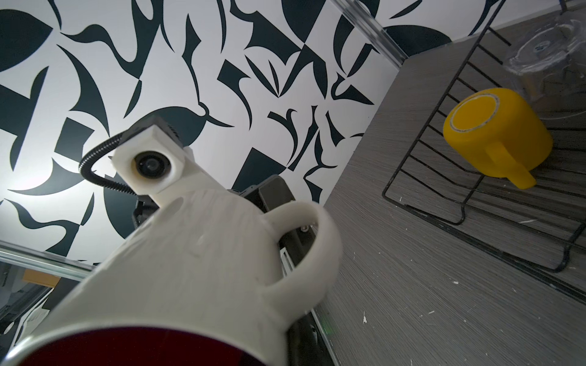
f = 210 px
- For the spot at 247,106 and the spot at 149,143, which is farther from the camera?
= spot at 247,106
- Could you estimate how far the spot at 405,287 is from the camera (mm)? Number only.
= 363
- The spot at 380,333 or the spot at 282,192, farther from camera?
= spot at 380,333
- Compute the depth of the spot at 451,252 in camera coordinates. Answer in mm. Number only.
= 326
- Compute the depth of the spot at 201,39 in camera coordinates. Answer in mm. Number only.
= 531
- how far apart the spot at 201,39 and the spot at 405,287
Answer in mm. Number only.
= 694
